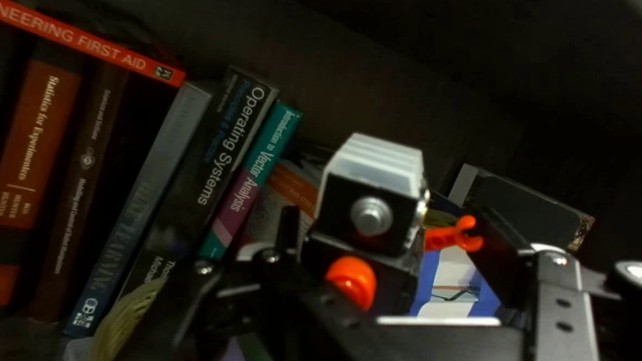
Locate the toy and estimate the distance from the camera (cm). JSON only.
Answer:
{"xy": [352, 282], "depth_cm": 11.4}

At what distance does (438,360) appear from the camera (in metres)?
0.082

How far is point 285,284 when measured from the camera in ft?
0.335

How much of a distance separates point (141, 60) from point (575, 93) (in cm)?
36.9

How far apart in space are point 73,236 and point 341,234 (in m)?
0.268

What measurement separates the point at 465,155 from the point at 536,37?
43.4cm

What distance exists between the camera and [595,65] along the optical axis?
27.2cm

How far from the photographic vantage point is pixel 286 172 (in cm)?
37.3

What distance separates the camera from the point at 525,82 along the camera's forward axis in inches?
16.31

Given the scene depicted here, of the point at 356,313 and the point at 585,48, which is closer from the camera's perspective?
the point at 356,313

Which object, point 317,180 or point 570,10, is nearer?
point 570,10

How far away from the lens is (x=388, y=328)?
0.279ft

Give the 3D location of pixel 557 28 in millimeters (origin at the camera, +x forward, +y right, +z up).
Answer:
(234, 136, 88)

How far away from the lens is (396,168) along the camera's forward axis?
4.80 inches

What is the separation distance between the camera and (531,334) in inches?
3.23

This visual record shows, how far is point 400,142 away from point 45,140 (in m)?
0.465

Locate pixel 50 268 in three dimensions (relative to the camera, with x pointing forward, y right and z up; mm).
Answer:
(309, -212, -69)

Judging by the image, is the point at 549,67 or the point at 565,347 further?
the point at 549,67
